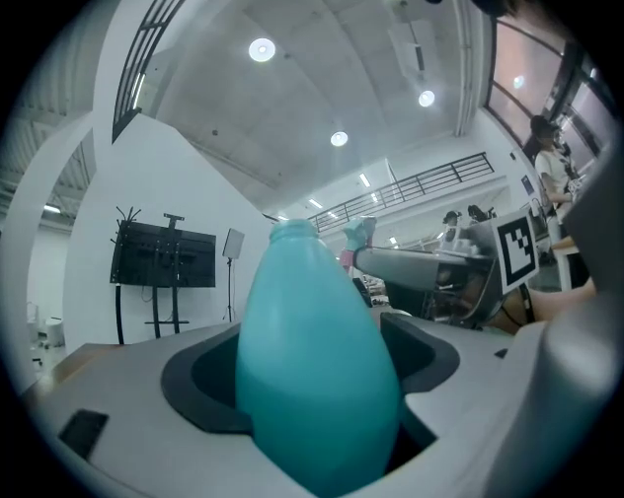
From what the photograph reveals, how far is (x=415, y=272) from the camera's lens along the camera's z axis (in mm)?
114

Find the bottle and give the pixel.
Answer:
(314, 363)

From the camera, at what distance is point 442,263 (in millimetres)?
102

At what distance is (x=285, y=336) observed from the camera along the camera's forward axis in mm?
73

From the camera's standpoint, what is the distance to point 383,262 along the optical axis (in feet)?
0.411

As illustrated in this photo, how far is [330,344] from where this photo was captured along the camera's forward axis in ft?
0.235
